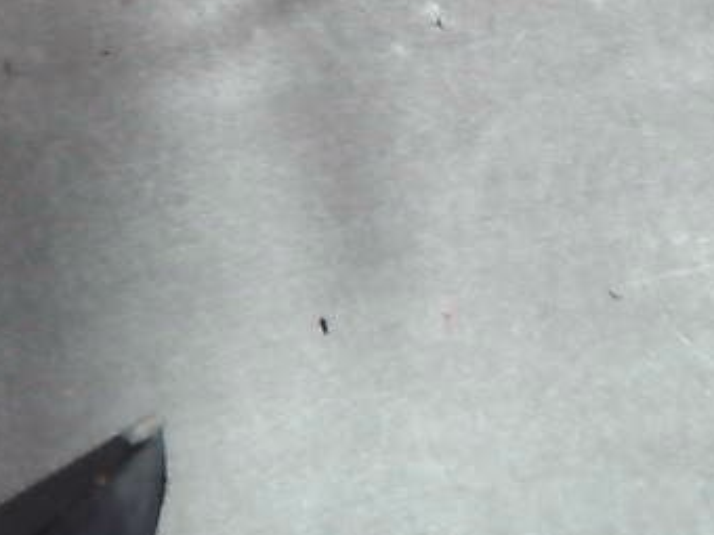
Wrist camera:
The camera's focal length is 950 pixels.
### How far does the point at 544,5 sit from the point at 591,87 (millimeters)? A rough figure will do.
37

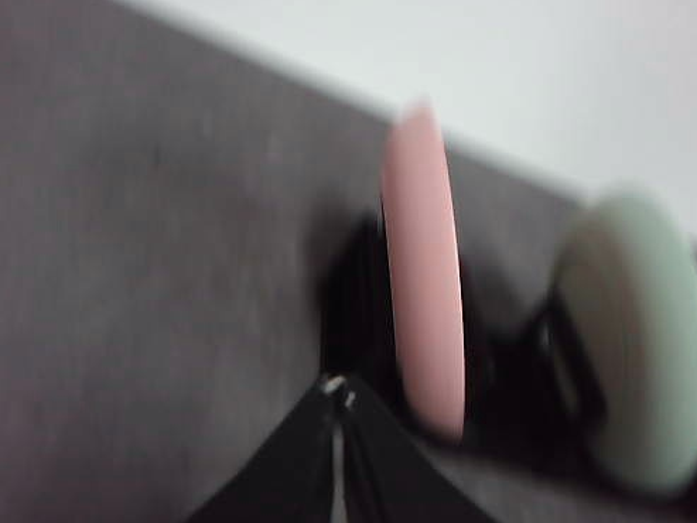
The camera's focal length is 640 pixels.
### How far does the point at 274,413 sit from the point at 0,311 (millimeters)? A rough figure will do.
157

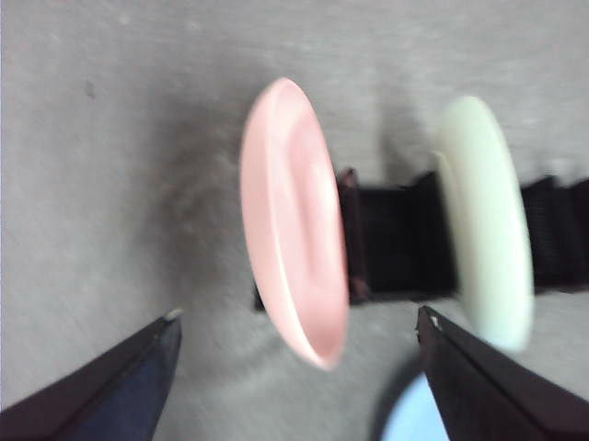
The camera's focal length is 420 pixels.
### How far does the point at 538,37 sit from the point at 171,19 (millimeters)? A rough figure will do.
477

